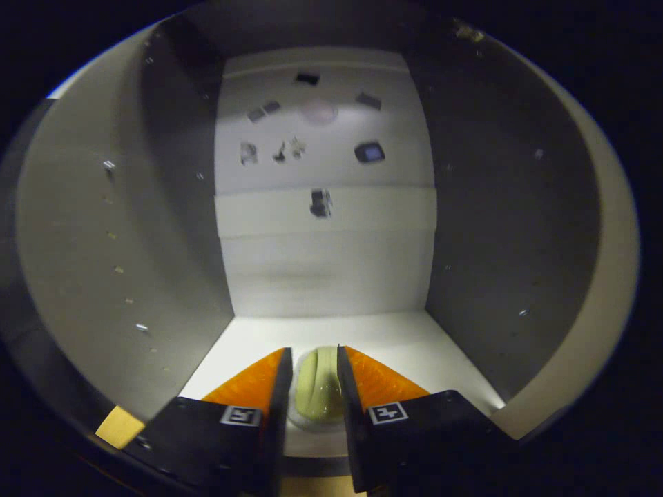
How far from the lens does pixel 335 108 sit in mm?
288

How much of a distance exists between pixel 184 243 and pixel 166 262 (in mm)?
42

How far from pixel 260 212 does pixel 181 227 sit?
11.9cm

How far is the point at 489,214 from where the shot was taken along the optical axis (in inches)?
7.76

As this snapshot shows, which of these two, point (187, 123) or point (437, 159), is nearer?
point (187, 123)

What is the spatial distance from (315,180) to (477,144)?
22.4 centimetres

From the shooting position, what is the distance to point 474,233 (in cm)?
23.0

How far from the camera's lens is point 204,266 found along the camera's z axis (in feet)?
0.878

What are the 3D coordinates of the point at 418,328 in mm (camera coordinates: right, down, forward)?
(129, 133, 295)

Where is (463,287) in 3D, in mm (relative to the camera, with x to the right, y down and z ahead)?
(170, 55, 253)

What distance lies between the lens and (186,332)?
204mm

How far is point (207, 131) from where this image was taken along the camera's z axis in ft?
0.850

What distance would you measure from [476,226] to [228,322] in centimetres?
38.3

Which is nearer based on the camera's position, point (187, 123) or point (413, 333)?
point (187, 123)

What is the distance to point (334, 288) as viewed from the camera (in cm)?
34.3

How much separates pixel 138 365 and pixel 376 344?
27.4 cm

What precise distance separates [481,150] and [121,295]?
0.382 m

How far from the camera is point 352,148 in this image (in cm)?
30.3

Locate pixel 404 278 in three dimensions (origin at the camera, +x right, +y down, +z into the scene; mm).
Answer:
(116, 54, 345)

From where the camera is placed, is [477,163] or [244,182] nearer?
[477,163]

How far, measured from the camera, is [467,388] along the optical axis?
0.160m
